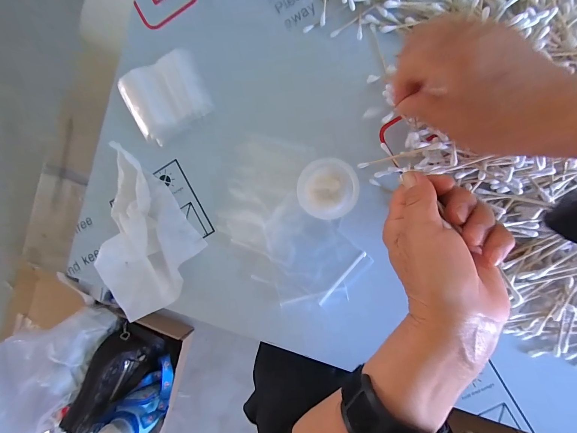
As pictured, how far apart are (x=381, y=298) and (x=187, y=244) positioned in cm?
20.3

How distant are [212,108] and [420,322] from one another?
0.884 feet

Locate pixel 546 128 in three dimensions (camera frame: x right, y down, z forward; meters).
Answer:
(0.153, -0.052, 0.162)

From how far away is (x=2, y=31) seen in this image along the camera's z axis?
0.94m

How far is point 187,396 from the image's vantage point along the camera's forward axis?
0.77 m

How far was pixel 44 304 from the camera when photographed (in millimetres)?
842

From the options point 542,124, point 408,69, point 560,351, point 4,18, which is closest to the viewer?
point 542,124

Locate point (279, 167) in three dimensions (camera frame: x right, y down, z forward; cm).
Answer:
(-0.9, -5.0, 27.9)

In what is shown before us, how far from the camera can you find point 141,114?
0.29 metres

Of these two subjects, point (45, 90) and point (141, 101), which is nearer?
point (141, 101)

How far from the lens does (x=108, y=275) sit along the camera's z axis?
0.879 feet

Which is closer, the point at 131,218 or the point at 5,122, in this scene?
the point at 131,218

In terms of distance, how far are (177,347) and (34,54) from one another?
3.874ft

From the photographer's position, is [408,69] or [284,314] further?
[284,314]

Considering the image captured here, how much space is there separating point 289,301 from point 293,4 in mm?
304

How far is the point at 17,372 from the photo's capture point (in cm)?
52.2

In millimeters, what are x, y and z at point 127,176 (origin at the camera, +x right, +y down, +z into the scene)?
(-175, -44, 298)

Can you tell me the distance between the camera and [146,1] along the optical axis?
0.31m

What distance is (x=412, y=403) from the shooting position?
6.83 inches

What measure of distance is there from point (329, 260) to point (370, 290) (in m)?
0.05

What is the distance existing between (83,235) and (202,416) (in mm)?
726

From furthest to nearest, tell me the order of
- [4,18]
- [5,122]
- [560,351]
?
[5,122], [4,18], [560,351]

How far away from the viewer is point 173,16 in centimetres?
30.5
